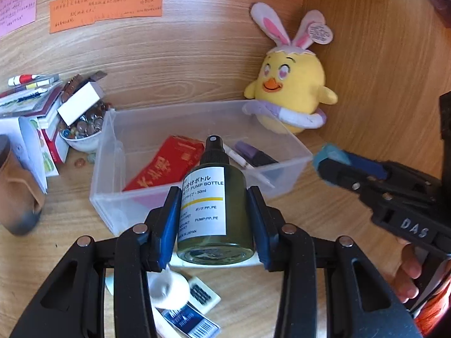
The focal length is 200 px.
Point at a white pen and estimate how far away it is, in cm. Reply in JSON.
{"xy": [242, 160], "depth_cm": 30.3}
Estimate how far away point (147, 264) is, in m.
0.06
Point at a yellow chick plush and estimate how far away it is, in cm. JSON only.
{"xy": [290, 87], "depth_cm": 31.6}
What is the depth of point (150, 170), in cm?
24.9
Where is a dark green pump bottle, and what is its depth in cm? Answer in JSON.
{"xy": [214, 229], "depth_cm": 8.4}
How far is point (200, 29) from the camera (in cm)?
32.6
